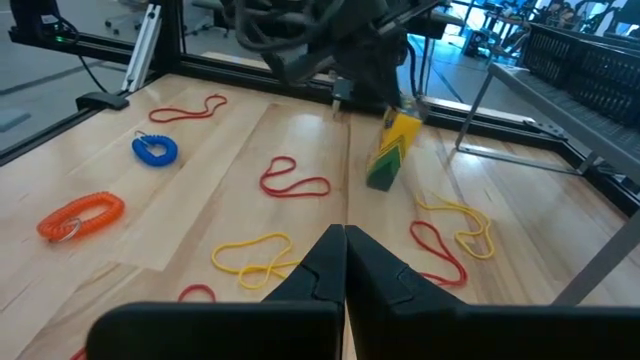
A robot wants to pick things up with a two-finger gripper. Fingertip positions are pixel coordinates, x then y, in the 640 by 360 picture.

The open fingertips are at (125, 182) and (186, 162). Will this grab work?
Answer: No

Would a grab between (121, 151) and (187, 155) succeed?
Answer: Yes

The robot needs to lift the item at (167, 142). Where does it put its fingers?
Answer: [[130, 161], [180, 143]]

